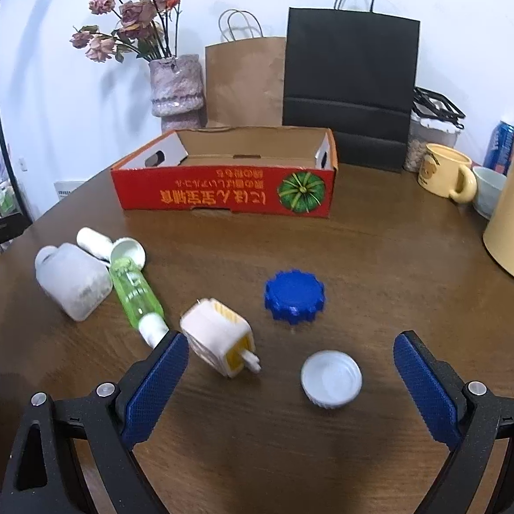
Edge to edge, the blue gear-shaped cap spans 5.0 centimetres.
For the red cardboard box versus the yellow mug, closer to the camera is the red cardboard box.
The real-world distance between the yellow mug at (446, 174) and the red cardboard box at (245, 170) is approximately 33.7 centimetres.
